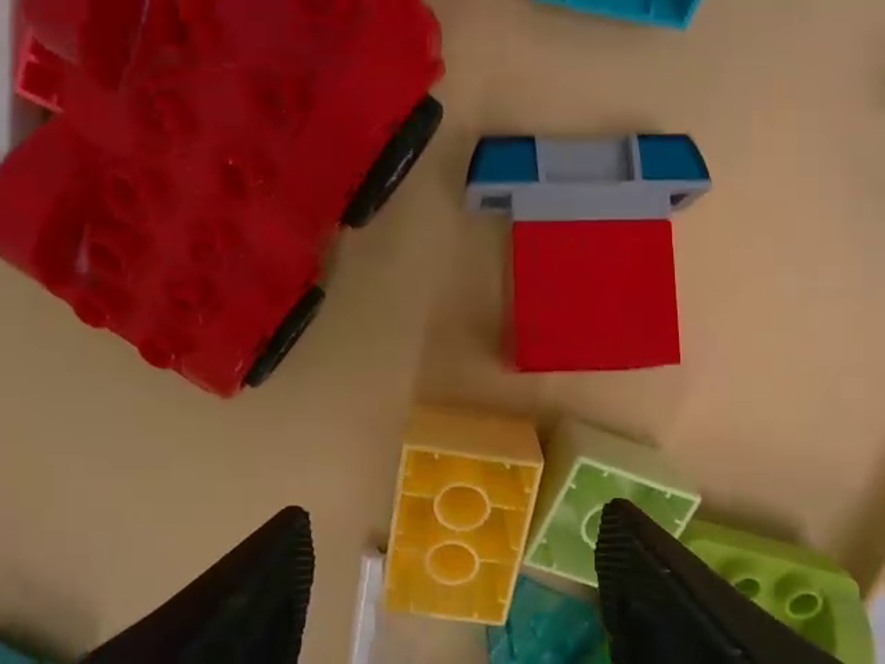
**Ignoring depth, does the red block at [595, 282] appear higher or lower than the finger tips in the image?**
higher

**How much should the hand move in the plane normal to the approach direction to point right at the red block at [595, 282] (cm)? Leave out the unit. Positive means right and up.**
(2.8, 3.5)

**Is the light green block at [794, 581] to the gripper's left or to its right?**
right

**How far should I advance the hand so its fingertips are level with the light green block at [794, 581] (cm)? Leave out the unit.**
2.6

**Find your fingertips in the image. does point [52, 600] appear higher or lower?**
lower

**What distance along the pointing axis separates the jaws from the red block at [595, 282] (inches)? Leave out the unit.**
1.3

